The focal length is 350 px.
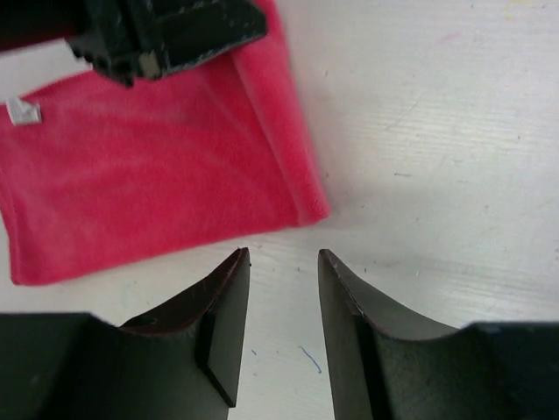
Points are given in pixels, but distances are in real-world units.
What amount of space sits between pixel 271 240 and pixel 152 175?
0.337 feet

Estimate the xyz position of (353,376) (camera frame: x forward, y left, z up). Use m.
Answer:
(0.067, -0.015, -0.033)

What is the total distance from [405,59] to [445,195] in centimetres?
8.7

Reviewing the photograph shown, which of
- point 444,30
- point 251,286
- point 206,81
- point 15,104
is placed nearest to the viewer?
point 444,30

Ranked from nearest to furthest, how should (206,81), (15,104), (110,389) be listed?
(110,389)
(206,81)
(15,104)

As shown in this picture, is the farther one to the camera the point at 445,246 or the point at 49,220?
the point at 49,220

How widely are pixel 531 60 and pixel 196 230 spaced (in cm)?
23.4

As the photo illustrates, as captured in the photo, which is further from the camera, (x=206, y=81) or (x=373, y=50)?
(x=206, y=81)

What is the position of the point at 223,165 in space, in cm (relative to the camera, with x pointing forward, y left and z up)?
(24.3, 3.9, 3.1)

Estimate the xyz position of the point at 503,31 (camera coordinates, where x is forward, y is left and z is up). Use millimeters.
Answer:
(190, -126, 100)

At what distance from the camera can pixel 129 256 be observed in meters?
0.274

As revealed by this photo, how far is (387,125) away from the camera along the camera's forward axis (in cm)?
21.5

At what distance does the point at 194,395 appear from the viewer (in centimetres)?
6.2

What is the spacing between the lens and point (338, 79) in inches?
8.73

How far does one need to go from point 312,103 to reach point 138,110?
0.129 metres

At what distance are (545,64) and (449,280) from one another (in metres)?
0.133

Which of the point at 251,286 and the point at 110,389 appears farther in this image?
the point at 251,286

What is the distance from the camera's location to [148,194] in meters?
0.264

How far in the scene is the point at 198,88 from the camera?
0.238 m

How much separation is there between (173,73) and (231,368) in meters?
0.139

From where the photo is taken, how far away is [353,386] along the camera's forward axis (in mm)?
63

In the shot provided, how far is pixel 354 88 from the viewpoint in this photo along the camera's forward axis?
0.719 feet

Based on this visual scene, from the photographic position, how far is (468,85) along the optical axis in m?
0.198
